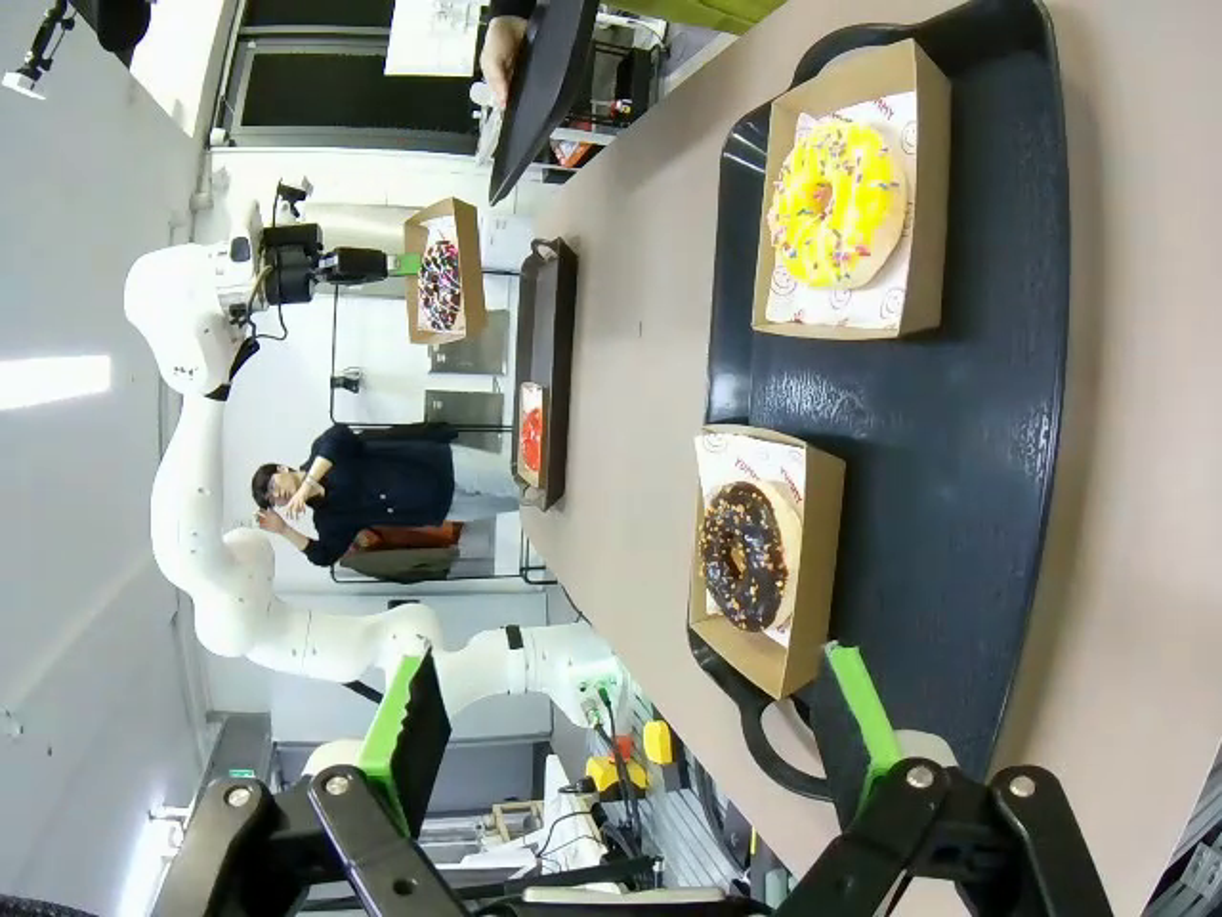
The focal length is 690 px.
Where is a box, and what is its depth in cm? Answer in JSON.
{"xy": [871, 75], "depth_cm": 29.8}
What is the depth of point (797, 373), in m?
0.412
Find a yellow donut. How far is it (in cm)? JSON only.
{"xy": [837, 209], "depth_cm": 31.0}
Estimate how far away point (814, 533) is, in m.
0.355
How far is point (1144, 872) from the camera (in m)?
0.172
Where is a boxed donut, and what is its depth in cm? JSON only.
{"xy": [770, 491], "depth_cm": 39.1}
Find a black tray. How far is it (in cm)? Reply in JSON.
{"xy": [940, 419], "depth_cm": 29.8}
